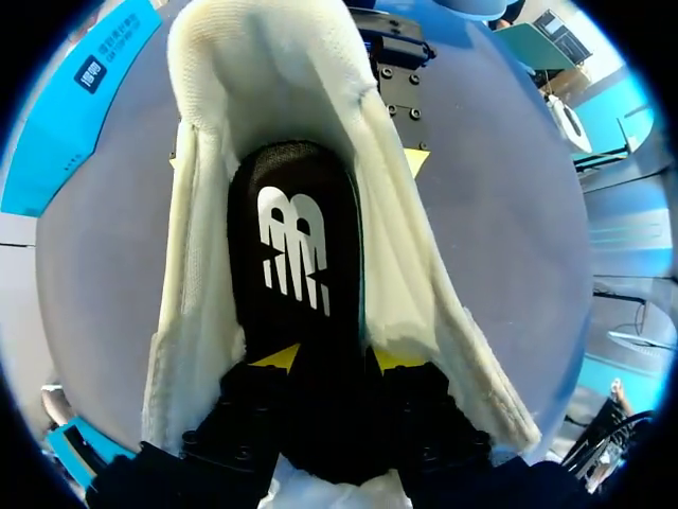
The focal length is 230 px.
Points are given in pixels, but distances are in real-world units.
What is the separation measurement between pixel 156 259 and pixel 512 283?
0.935 feet

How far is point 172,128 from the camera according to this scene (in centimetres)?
13.0

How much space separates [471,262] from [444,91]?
157mm

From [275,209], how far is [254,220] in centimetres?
1.1

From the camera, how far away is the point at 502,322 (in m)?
0.144

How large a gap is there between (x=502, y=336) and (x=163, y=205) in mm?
294

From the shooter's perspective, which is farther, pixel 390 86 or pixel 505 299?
pixel 505 299

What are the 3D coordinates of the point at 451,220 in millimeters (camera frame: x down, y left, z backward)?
(-28, -81, -142)

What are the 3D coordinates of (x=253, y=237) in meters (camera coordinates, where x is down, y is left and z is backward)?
(-0.010, 0.037, -0.093)

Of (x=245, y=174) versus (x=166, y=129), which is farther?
(x=166, y=129)

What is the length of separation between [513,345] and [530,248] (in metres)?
0.089

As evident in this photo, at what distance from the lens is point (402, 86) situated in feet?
0.256

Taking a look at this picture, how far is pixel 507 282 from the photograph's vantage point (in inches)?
5.70

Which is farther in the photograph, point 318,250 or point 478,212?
point 478,212

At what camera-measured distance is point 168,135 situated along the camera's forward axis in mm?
130

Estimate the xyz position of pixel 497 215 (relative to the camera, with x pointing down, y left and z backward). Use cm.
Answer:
(-3.5, -13.0, -14.5)

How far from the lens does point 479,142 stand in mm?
146

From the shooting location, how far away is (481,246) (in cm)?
14.4

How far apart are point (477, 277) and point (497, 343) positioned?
6.5 cm

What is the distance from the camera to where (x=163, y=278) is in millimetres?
130

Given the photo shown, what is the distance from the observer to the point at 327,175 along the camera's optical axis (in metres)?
0.095
